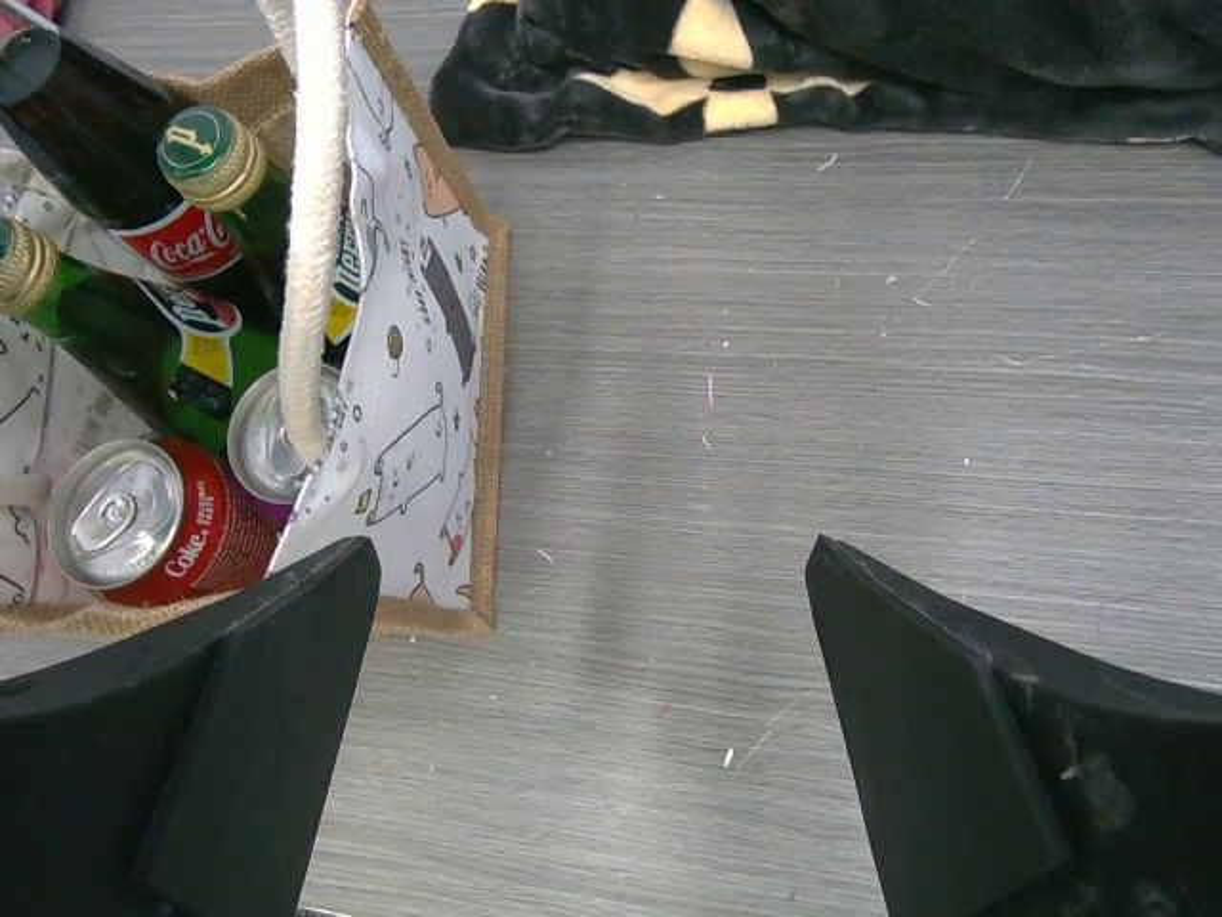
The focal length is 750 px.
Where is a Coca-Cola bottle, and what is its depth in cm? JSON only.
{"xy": [86, 119], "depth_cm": 23.0}
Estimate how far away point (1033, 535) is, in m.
0.332
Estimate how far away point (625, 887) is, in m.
0.327
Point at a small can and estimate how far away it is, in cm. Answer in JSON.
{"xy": [149, 526], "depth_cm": 25.8}
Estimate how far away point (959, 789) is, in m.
0.088
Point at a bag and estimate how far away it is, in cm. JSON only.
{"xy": [409, 434], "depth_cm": 27.6}
